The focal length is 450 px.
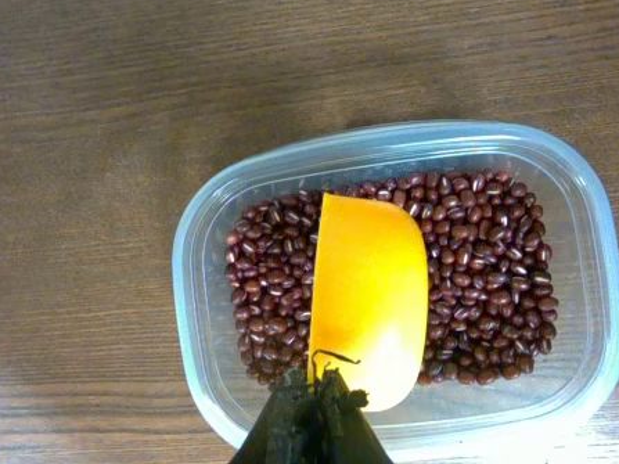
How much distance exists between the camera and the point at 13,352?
0.840ft

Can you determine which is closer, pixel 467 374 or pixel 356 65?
pixel 467 374

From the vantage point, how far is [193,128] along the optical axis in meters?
0.245

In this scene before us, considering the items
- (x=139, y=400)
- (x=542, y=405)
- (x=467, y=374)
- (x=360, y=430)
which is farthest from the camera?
(x=139, y=400)

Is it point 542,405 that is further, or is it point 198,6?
point 198,6

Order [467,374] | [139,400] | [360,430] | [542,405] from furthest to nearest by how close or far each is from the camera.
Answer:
[139,400] → [467,374] → [542,405] → [360,430]

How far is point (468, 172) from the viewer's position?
0.186 metres

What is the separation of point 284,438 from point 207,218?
117mm

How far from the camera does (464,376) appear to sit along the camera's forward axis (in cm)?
19.2

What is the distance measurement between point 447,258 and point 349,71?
113 millimetres

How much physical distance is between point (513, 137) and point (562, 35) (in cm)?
11.3

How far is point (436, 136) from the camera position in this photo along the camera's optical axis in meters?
0.161

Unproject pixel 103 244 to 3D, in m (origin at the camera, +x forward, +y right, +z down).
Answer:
(0.251, -0.114, 0.007)

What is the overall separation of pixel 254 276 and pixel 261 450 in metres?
0.136

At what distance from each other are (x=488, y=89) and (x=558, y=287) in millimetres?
108

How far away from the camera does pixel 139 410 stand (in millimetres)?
248

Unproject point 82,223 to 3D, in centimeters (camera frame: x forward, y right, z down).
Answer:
(25.2, -12.6, -0.5)

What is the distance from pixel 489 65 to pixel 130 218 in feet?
0.682

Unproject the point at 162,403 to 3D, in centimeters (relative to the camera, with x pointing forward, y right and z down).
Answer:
(24.7, -8.0, 9.4)

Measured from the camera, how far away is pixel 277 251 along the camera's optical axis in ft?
0.640

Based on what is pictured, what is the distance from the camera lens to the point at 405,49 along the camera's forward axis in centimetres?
23.4

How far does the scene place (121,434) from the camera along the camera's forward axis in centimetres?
24.9

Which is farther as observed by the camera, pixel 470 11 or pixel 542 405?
pixel 470 11
